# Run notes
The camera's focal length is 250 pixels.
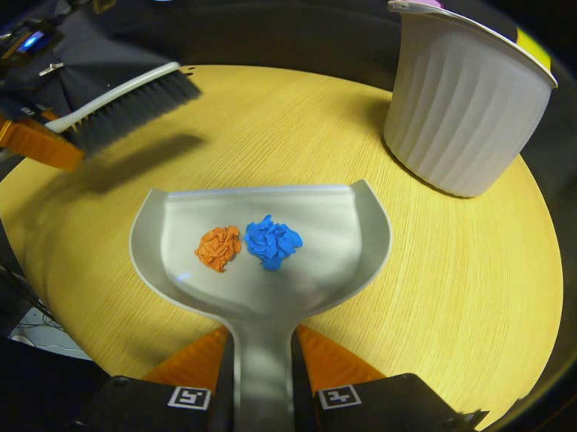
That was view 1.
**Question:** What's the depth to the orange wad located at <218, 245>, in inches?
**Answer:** 7.1 in.

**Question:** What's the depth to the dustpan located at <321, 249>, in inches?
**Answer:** It's roughly 7.5 in from the lens.

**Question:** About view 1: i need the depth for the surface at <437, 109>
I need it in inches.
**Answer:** About 6.7 in.

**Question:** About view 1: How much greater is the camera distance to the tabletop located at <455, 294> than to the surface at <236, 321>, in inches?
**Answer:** About 2.1 in further away.

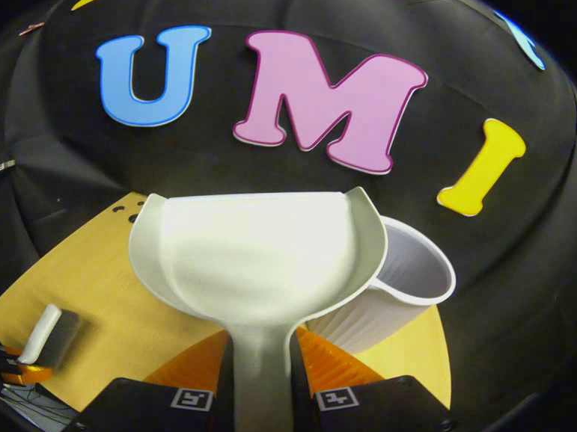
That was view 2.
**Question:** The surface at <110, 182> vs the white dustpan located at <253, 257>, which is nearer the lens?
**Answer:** It's the white dustpan located at <253, 257>.

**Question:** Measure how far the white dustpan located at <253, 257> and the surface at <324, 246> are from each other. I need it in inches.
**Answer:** Estimated: 2.2 in.

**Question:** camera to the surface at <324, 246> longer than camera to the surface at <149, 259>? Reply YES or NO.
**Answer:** YES.

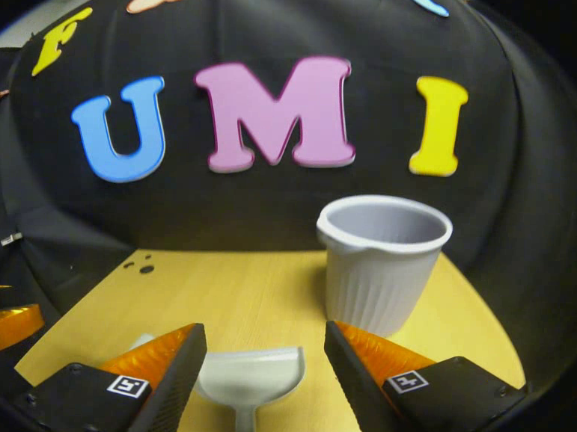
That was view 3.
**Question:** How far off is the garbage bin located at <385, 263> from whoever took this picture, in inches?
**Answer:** It's about 11.8 in away.

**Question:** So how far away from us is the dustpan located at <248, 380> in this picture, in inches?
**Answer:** Around 11.7 in.

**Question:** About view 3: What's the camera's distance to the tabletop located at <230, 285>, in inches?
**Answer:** Maybe 22.1 in.

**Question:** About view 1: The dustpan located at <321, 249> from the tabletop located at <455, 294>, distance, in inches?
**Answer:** Looks like 5.7 in.

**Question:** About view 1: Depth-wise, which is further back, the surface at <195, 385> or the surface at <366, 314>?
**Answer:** Probably the surface at <366, 314>.

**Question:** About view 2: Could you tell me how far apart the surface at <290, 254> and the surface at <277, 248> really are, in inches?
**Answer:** 0.4 in

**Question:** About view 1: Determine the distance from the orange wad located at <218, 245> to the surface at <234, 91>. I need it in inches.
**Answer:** The distance is about 15.6 in.

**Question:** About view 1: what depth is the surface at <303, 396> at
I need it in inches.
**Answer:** 2.6 in or so.

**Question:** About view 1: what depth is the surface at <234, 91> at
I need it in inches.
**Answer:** That's 16.3 in.

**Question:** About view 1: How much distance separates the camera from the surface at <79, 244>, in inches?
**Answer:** About 7.7 in.

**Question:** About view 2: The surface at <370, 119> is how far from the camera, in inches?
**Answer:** Approximately 17.5 in.

